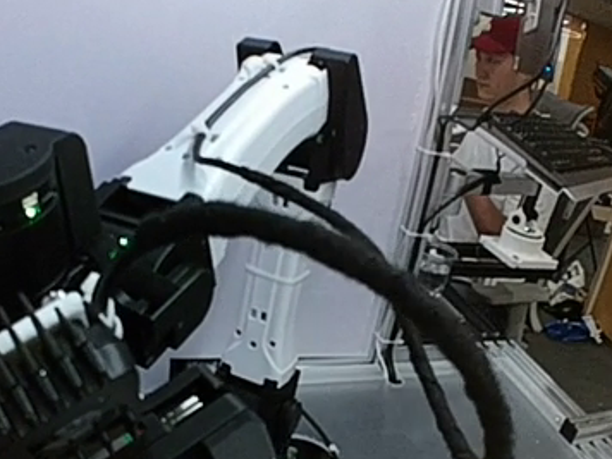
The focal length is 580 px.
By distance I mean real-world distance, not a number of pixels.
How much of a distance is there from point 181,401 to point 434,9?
0.646 meters

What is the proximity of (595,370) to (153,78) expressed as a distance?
245.2cm

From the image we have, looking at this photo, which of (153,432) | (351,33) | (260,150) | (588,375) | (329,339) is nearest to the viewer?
(153,432)

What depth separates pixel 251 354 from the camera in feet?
1.673

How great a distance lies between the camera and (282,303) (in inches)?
19.48

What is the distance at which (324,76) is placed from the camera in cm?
40.9

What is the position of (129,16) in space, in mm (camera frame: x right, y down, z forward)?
(-189, -239, 592)

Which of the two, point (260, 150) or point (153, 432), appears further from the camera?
point (260, 150)

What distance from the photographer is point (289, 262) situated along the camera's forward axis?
0.487 m

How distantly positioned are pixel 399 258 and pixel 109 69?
45.2 centimetres

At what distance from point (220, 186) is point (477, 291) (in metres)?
1.208

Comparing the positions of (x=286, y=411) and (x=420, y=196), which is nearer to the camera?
(x=286, y=411)

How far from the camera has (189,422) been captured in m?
0.161

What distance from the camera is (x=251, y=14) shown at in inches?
24.84

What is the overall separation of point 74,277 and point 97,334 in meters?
0.109

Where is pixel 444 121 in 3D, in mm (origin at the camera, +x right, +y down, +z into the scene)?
(172, -136, 699)

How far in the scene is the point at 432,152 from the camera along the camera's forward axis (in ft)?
2.422

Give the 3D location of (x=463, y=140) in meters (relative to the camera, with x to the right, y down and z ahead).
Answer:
(0.206, -0.119, 0.740)

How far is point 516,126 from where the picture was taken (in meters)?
0.719

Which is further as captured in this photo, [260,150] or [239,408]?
[260,150]

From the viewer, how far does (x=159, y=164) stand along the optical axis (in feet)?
1.055

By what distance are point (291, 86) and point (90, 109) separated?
12.84 inches

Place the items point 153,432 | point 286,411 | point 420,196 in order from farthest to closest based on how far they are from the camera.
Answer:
point 420,196 → point 286,411 → point 153,432
